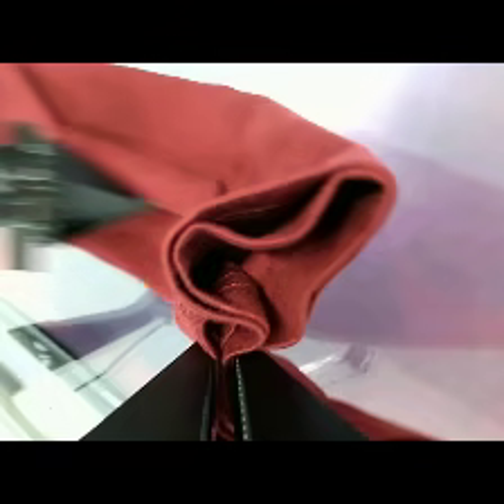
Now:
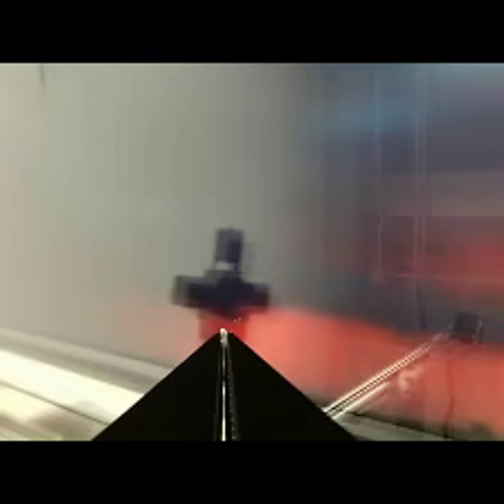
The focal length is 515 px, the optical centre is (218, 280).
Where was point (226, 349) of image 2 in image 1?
on the gripper
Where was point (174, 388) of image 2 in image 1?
on the gripper
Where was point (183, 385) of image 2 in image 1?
on the gripper
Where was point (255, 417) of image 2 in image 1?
on the gripper
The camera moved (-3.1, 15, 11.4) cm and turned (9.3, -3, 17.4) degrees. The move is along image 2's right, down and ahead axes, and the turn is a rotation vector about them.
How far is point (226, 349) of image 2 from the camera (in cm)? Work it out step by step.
Same point in image 1: it moves with the camera, so can't triangulate
Estimated depth ~ 14.9 cm
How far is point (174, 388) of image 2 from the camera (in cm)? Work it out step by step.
Same point in image 1: it moves with the camera, so can't triangulate
Estimated depth ~ 12.2 cm
